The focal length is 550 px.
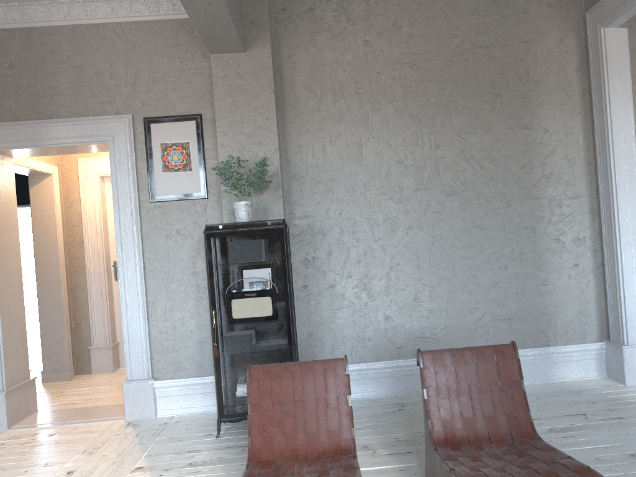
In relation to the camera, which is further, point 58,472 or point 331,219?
point 331,219

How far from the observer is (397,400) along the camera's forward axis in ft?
14.1

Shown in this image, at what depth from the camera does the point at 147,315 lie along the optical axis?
436cm

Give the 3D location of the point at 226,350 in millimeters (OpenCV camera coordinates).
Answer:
(-793, 770, 3780)

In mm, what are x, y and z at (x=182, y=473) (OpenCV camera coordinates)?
(-932, 1374, 3216)

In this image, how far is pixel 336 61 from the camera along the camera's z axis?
4.44 m

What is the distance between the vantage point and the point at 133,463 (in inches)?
136

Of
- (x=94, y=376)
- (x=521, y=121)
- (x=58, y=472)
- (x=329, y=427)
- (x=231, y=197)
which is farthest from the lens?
(x=94, y=376)

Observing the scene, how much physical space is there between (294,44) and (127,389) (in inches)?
120

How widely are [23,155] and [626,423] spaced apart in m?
4.96

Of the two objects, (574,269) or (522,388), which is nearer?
(522,388)

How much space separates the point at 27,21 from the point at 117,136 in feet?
3.75

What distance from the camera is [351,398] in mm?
4415

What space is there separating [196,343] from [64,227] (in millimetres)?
2745

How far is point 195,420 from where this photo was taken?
4.20 metres

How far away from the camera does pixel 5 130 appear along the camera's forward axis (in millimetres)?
4302

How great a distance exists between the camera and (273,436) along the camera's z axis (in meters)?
2.59

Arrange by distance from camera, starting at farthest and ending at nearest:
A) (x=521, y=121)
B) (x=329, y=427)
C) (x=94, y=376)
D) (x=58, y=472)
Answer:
(x=94, y=376) → (x=521, y=121) → (x=58, y=472) → (x=329, y=427)

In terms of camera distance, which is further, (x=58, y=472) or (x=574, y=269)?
(x=574, y=269)

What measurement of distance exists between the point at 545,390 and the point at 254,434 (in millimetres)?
2620

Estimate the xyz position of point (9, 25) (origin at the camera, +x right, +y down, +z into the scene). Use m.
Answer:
(-2.60, -1.67, 4.31)

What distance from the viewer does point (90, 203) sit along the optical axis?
611 cm

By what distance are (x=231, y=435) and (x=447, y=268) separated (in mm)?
2081
